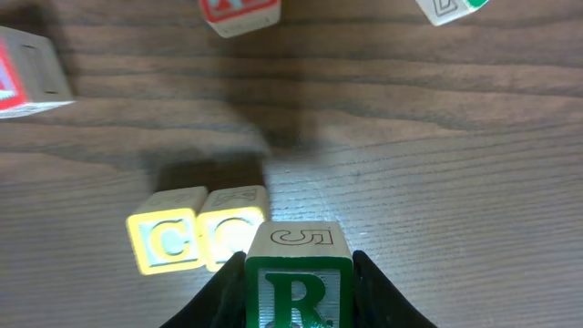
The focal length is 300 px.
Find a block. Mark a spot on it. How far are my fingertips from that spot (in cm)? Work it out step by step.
Where the fingertips would meet: pixel (290, 269), depth ~ 9.5 cm
Block: pixel (298, 261), depth ~ 7.7 cm
Forward = object depth - fingertip depth = 7.7 - 9.5 = -1.8 cm
Right of the fingertips ~ 0.2 cm
Down from the fingertips ~ -0.9 cm
Total distance = sqrt(forward**2 + right**2 + down**2) = sqrt((-1.8)**2 + 0.2**2 + (-0.9)**2) = 2.0 cm
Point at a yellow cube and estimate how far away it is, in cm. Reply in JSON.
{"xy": [235, 208], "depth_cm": 13.1}
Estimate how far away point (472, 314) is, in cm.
19.0
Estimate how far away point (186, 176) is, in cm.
15.6
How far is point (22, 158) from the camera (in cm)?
14.9
